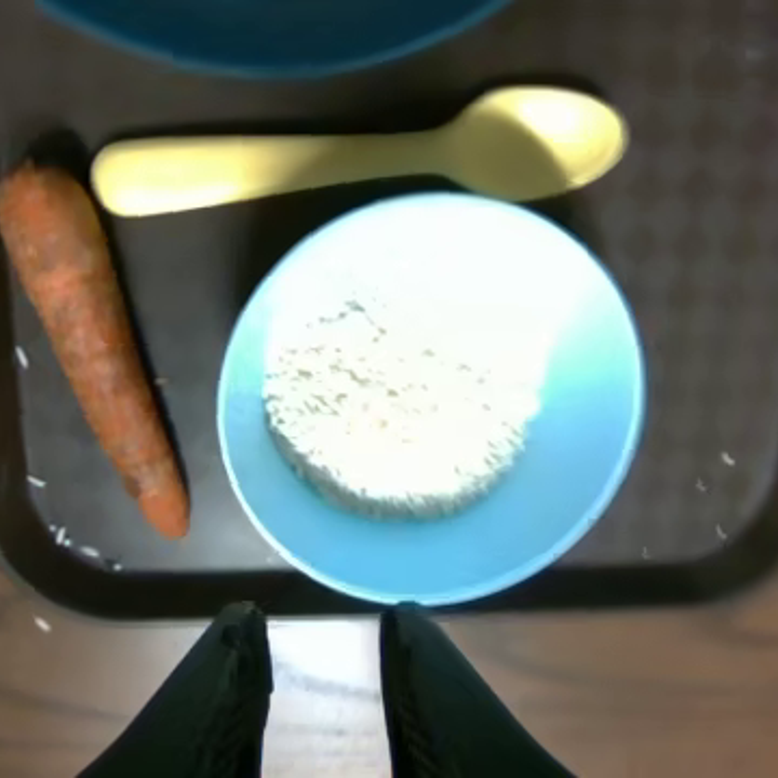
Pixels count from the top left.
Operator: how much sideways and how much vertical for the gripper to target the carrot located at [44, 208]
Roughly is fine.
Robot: 75 millimeters left / 32 millimeters up
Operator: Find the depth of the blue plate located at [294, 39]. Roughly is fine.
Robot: 181 millimeters
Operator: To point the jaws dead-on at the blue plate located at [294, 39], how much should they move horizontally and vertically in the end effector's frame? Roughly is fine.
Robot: 5 millimeters left / 74 millimeters up
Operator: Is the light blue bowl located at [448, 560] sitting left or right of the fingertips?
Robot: right
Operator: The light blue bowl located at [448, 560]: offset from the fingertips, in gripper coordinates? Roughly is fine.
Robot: 43 millimeters right / 75 millimeters down / 106 millimeters forward
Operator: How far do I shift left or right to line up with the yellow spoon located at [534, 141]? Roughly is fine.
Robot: 67 millimeters right
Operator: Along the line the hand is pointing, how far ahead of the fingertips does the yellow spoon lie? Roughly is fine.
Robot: 153 millimeters
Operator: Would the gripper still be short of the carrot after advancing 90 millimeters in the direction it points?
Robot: yes
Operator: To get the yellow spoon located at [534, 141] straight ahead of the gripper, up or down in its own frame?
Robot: up
